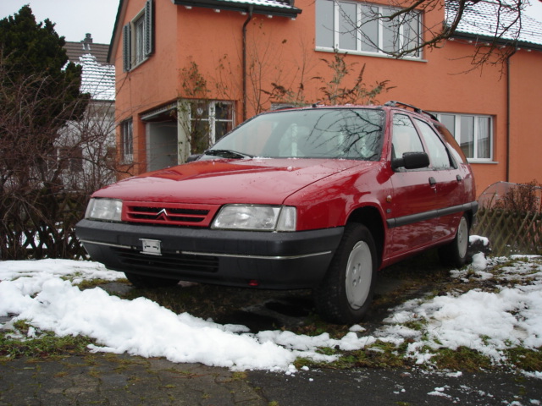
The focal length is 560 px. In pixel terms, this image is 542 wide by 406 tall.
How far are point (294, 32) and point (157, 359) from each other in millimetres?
11143

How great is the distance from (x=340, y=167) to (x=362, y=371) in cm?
154

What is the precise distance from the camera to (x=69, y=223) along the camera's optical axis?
6.40 m

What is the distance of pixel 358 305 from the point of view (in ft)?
13.1

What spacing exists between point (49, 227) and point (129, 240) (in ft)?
9.99

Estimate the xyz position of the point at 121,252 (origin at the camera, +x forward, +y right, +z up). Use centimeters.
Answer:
(388, -104, -34)

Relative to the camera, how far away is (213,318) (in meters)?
4.05

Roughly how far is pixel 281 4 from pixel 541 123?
30.2ft

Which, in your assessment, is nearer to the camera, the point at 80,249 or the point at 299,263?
the point at 299,263

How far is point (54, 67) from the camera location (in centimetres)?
1302

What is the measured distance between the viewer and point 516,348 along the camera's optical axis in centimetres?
352

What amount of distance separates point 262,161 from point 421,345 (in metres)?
1.83

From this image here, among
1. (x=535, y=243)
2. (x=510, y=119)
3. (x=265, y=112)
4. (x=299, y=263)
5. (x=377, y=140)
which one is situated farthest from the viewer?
(x=510, y=119)

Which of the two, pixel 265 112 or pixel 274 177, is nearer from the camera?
pixel 274 177

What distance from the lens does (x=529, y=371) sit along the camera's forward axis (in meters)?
3.20

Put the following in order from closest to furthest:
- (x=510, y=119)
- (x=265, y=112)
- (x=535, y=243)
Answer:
(x=265, y=112)
(x=535, y=243)
(x=510, y=119)

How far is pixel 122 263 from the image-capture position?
3928 millimetres

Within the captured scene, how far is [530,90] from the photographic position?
1661 cm

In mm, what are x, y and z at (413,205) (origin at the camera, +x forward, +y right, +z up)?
(4805, 1229, -26)

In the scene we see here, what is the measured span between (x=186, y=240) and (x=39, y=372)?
1111mm

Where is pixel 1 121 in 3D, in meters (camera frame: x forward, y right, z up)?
(5.77, -2.79, 0.85)

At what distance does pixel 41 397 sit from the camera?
2617mm

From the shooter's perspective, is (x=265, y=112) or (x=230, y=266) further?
(x=265, y=112)
